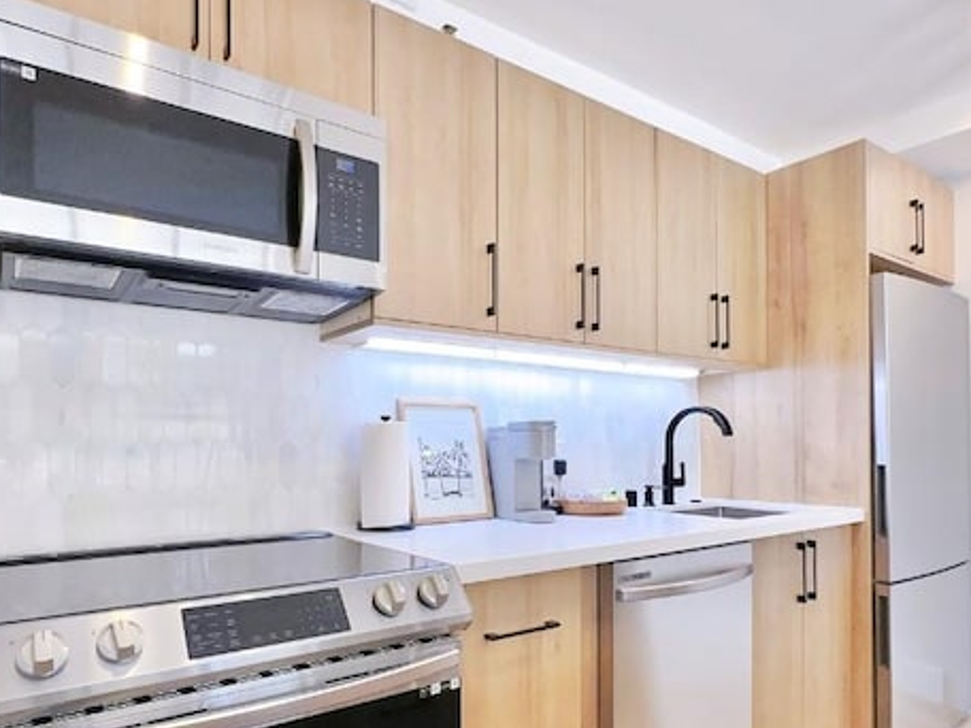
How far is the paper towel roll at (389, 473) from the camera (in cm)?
179.6
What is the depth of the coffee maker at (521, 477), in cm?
208.4
